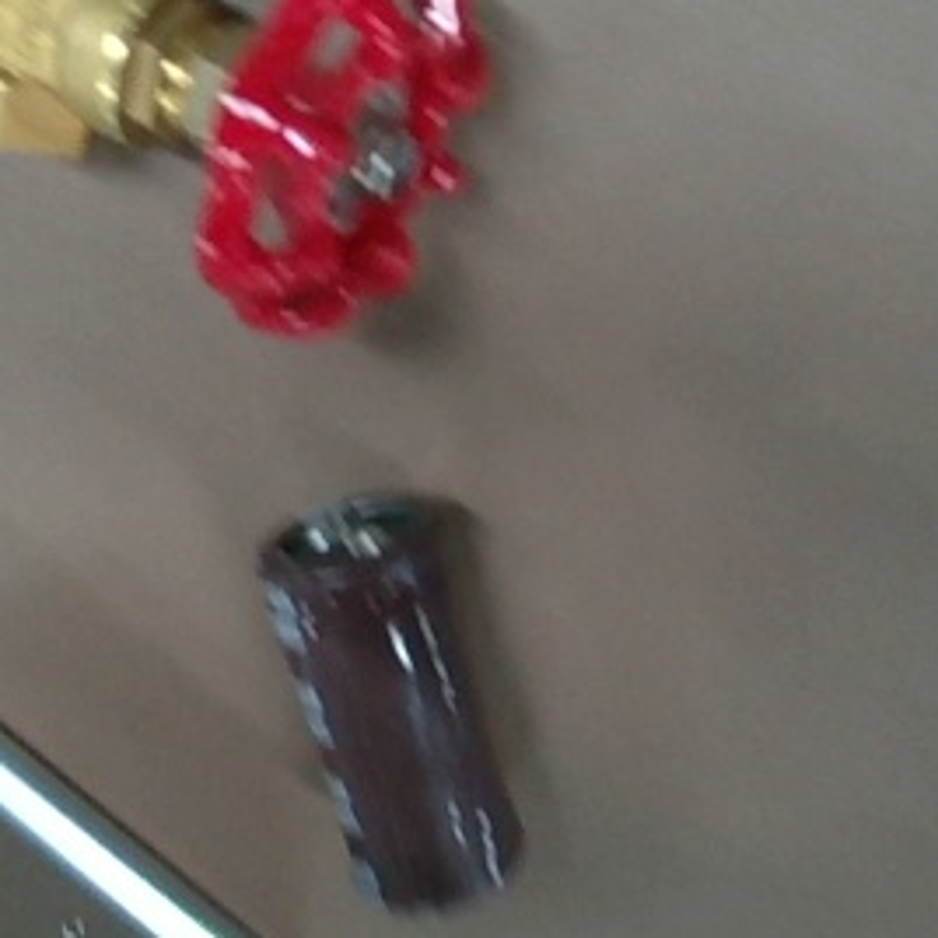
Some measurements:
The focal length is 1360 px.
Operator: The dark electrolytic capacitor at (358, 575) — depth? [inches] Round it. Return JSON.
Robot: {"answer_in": 8}
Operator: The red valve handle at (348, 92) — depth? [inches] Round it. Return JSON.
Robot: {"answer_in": 6}
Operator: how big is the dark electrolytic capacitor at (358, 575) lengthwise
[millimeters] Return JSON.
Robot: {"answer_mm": 66}
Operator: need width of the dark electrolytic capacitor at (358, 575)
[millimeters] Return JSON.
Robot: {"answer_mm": 26}
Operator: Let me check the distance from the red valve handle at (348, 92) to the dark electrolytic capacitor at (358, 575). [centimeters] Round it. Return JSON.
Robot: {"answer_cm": 7}
